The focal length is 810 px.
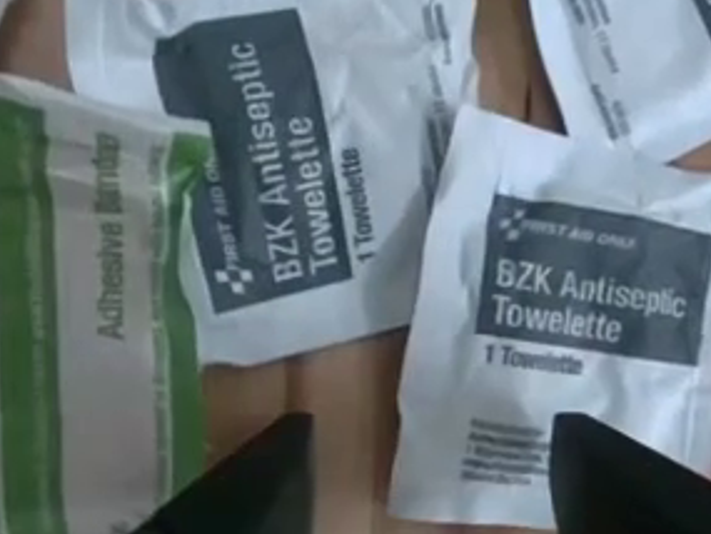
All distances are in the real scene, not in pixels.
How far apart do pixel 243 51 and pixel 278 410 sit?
0.156ft

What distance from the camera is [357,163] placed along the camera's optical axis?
110 mm

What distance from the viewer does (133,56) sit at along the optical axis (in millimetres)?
104

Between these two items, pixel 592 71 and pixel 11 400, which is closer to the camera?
pixel 11 400

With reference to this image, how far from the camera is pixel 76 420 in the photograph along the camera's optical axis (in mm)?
99

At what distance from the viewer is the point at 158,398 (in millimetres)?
101

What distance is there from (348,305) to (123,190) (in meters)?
0.033

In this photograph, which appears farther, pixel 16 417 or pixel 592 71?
pixel 592 71

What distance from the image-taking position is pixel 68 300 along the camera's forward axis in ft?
0.317

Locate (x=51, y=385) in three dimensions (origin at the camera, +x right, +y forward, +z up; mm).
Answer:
(-37, 97, -14)

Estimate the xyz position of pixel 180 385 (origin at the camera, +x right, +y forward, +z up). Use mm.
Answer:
(-22, 100, -15)

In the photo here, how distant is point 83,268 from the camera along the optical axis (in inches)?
3.81

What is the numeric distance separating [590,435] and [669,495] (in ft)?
0.060

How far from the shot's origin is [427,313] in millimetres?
111

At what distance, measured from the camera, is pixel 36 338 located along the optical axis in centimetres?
9.7

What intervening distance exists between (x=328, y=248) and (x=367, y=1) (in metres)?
0.034

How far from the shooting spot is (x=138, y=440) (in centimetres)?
10.1

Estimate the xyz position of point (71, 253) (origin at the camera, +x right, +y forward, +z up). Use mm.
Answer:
(-34, 96, 2)

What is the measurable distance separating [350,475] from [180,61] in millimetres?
59

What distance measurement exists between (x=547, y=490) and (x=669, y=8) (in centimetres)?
7.3
